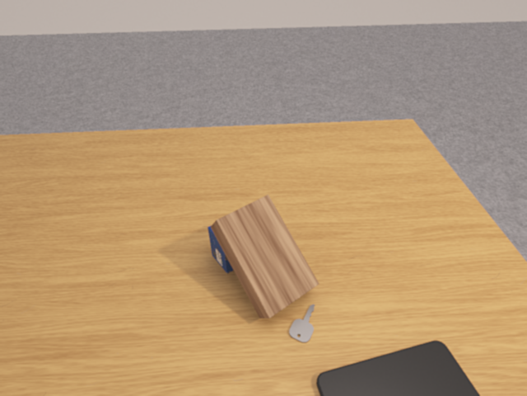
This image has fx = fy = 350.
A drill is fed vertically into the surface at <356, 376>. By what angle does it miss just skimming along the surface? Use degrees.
Approx. 90°.
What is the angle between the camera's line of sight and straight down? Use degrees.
Approx. 49°.
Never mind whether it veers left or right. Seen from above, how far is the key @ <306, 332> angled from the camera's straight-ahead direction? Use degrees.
Approx. 29°.
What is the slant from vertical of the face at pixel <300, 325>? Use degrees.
Approx. 90°.
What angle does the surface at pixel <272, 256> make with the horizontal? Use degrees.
Approx. 36°.
